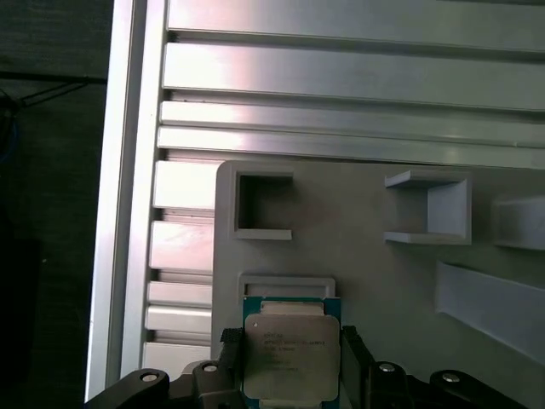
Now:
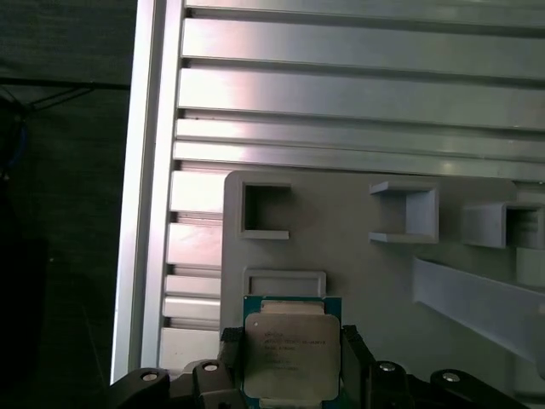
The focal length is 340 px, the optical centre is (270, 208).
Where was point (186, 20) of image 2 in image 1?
out of view
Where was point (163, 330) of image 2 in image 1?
[145, 345]
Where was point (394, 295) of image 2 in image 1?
[414, 304]
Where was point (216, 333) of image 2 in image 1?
[206, 348]
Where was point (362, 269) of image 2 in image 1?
[376, 275]
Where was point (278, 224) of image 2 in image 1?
[278, 222]
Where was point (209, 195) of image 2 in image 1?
[198, 189]
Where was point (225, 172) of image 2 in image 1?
[217, 162]
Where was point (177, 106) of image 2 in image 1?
[162, 86]
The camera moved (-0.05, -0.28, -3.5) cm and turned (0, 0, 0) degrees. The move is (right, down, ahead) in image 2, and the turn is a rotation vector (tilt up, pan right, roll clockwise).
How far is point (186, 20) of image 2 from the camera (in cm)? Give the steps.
Match in image 1: out of view, so can't triangulate
Estimated depth ≈ 26.2 cm
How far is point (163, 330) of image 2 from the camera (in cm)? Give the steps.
Match in image 1: (145, 345)
Lens distortion: small
With the camera's turn undone = (145, 345) rotated by (0, 0, 0) degrees = (145, 345)
Disparity in x = 145 - 163 = -18 px
Pixels from centre = 145 - 270 = -125 px
Depth = (focal length · move right - pixels from centre · move ahead) / disparity = (340 · (-0.05) - (-125) · (-3.5)) / (-18) = (-17 - 437.5) / (-18) = -454.5 / (-18) = 25.2 cm
